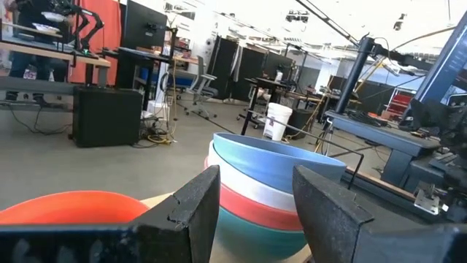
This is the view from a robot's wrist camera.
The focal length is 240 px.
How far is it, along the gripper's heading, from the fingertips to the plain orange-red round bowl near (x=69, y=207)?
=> 66 mm
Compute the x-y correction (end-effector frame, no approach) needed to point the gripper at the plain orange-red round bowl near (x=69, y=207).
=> 149 mm left, then 69 mm down
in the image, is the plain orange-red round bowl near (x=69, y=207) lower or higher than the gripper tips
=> lower
